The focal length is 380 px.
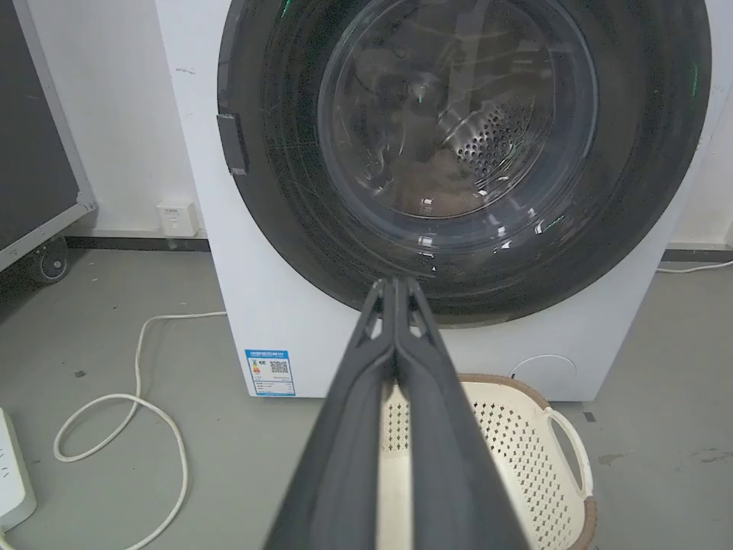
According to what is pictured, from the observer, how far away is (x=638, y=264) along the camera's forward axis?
470 millimetres

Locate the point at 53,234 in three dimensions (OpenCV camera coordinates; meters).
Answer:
(-0.791, -0.102, 0.986)

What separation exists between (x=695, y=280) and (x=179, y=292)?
55.55 inches

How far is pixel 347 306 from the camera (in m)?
0.546

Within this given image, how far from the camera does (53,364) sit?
80.1 cm

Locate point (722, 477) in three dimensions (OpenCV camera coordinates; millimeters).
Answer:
(567, 325, 527)

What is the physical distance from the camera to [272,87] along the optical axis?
37.7 centimetres

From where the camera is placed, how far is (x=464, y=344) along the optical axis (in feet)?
1.868

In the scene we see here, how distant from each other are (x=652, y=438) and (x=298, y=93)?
76.3cm

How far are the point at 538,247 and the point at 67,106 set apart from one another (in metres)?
1.186

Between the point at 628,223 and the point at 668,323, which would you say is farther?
the point at 668,323

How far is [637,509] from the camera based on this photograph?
0.506m

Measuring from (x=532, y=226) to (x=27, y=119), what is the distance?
1.134 meters

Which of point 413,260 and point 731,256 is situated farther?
point 731,256

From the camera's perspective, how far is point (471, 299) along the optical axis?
45.9 cm

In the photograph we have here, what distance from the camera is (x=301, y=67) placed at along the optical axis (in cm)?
37.6

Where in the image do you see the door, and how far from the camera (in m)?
(460,144), 0.444 m

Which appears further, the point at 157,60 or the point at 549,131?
the point at 157,60
